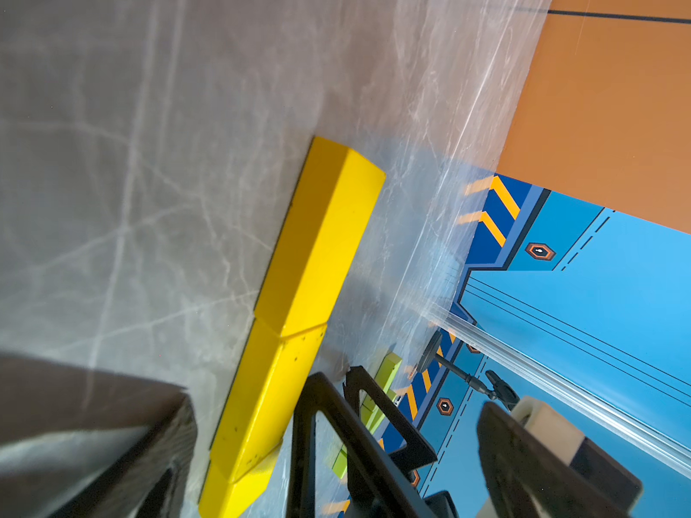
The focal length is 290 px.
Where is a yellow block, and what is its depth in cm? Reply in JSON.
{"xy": [341, 180], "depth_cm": 8.5}
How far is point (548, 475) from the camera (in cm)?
6.8
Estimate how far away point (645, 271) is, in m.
0.420
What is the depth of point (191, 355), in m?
0.086
